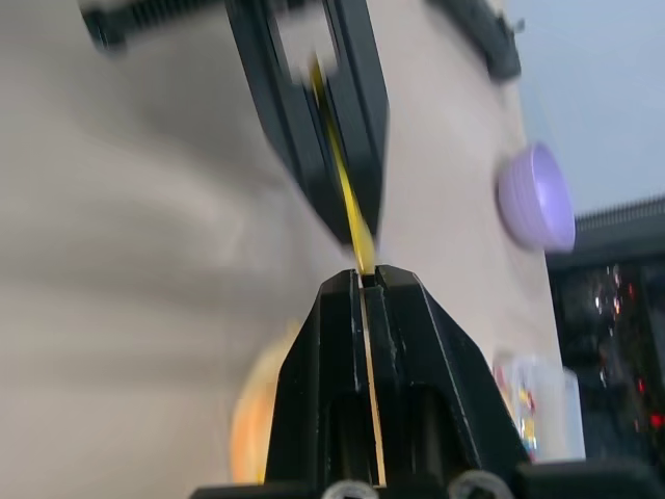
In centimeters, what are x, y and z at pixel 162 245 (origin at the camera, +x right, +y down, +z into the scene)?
(-7.5, -0.2, 18.2)

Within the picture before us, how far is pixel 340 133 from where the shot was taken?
4.39 inches

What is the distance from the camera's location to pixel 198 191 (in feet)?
0.654

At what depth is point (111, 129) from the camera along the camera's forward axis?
17.6cm

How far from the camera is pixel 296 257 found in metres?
0.232

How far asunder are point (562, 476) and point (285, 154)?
0.096 m

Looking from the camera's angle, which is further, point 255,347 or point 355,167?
point 255,347

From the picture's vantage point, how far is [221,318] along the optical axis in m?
0.195

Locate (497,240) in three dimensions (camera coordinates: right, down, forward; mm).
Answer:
(182, -11, 444)

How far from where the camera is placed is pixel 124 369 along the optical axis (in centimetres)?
16.2

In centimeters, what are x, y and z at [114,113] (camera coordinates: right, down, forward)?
(-9.5, -6.0, 17.7)

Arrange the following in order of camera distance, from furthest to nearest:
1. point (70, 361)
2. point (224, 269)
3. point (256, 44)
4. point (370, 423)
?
point (224, 269) > point (70, 361) > point (256, 44) > point (370, 423)

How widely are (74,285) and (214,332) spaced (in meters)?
0.062

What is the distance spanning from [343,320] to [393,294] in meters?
0.011

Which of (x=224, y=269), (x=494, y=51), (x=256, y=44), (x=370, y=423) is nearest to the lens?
(x=370, y=423)

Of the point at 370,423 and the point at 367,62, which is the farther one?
the point at 367,62

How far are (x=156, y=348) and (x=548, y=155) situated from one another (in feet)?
1.528

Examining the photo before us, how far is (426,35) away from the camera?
1.400ft

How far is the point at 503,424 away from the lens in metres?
0.060

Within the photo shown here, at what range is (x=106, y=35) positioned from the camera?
0.396ft

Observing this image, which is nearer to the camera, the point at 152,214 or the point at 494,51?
the point at 152,214

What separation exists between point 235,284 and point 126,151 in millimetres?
78

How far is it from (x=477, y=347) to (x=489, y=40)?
523mm
